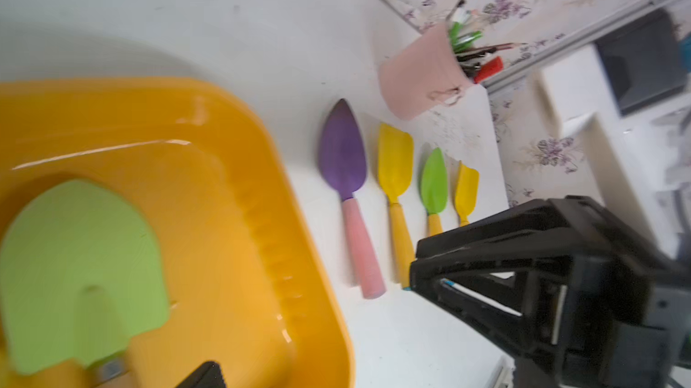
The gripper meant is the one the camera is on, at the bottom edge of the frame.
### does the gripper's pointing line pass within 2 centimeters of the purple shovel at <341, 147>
no

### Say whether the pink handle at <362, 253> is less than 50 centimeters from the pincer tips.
yes

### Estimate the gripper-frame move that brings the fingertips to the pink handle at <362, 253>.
left 1.3 centimeters, then down 10.4 centimeters, then forward 20.5 centimeters

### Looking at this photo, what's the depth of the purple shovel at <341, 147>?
about 35.8 centimeters

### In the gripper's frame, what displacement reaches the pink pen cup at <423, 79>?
right 6.6 centimeters, then up 4.2 centimeters, then forward 37.8 centimeters

